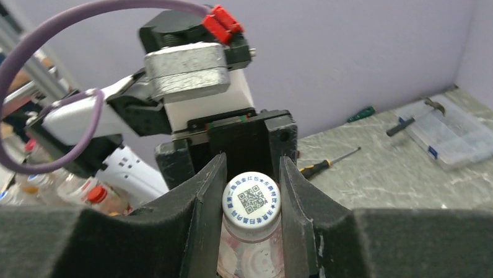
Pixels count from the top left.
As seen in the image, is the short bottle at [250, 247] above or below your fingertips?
below
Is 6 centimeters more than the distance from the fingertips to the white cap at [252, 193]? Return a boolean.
true
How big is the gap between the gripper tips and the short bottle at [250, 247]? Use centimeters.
4.4 centimeters
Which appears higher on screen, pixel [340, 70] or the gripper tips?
pixel [340, 70]
